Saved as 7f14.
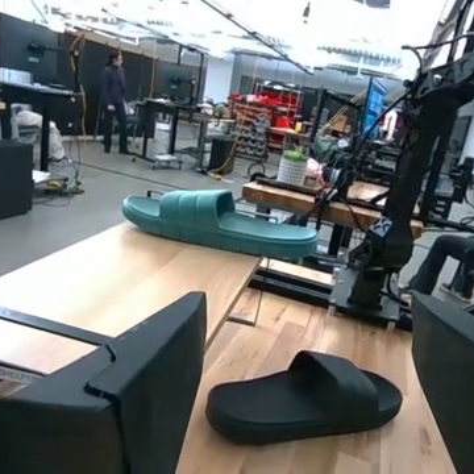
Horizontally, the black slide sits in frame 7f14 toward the right.
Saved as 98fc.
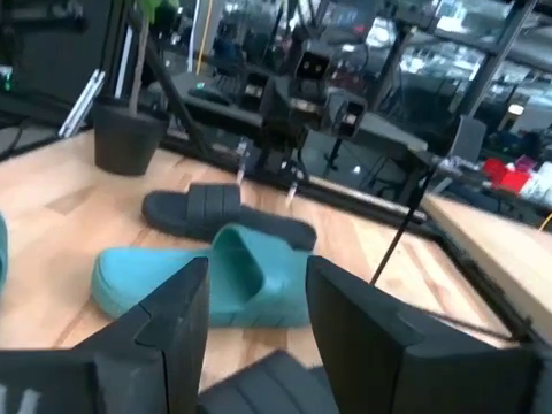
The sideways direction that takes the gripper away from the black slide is right.
